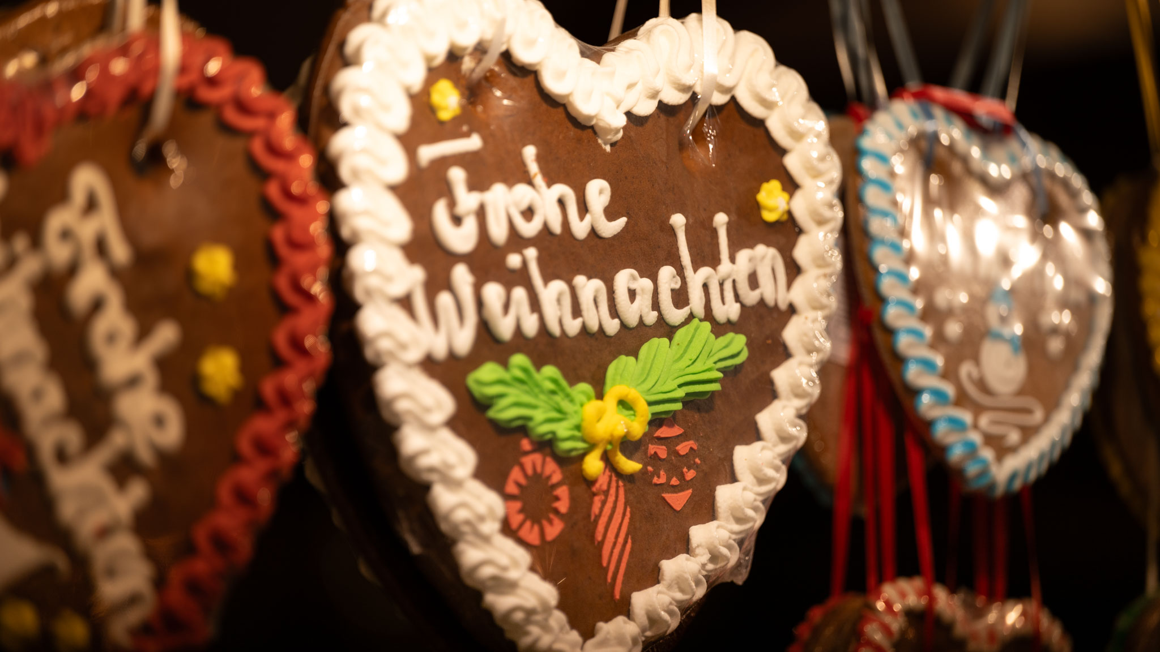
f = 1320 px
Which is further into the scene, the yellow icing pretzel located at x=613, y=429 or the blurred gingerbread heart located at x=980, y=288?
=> the blurred gingerbread heart
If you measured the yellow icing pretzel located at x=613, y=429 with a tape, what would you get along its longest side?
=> 2.6 centimetres
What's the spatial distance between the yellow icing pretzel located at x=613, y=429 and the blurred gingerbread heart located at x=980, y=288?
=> 16.5 centimetres
